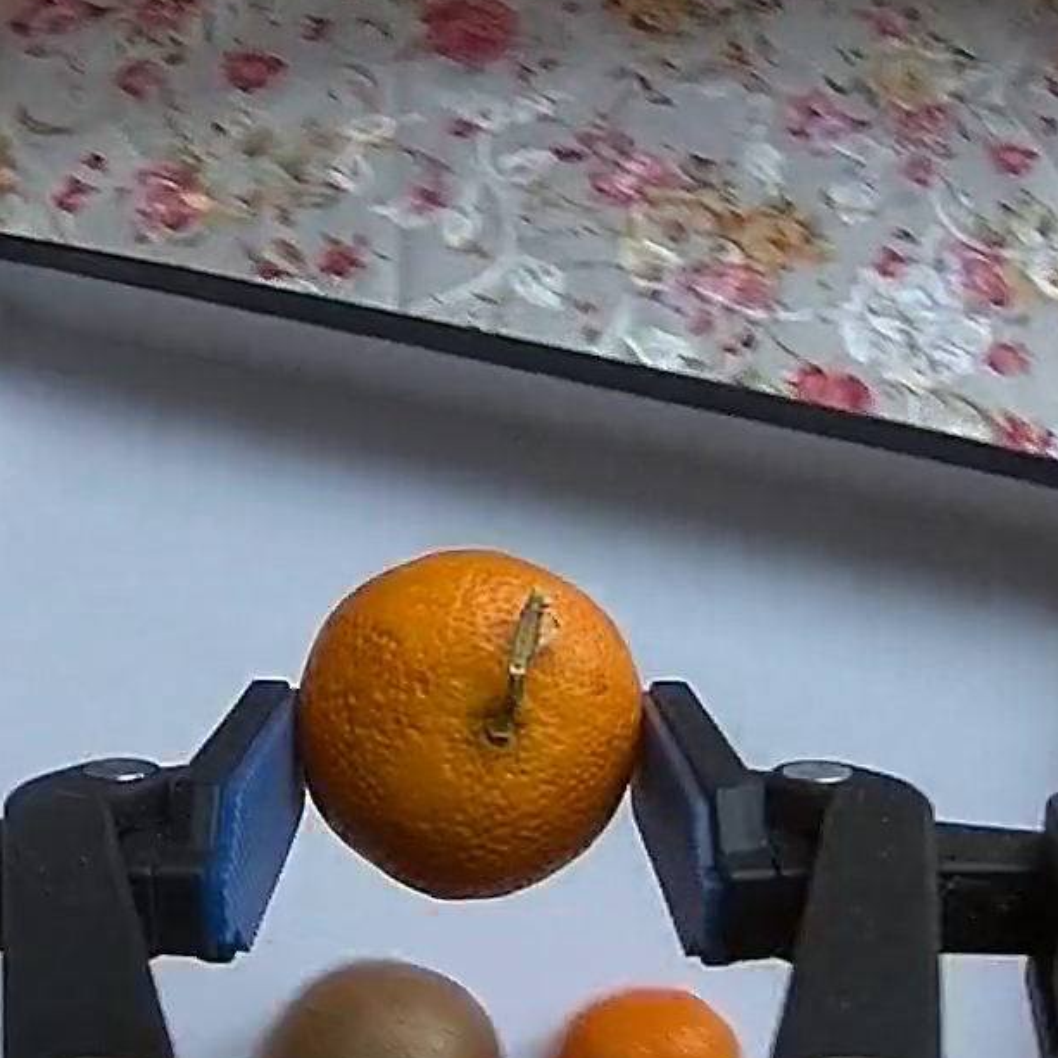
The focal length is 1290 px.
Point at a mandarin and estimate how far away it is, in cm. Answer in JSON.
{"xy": [472, 722], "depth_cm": 12.8}
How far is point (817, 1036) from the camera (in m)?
0.065
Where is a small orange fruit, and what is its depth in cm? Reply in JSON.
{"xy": [649, 1032], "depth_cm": 23.5}
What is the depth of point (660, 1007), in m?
0.241
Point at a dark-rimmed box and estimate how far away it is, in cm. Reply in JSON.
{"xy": [54, 532], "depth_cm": 31.3}
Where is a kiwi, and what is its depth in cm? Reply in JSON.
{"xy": [385, 1019], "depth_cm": 22.8}
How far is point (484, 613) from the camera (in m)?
0.136
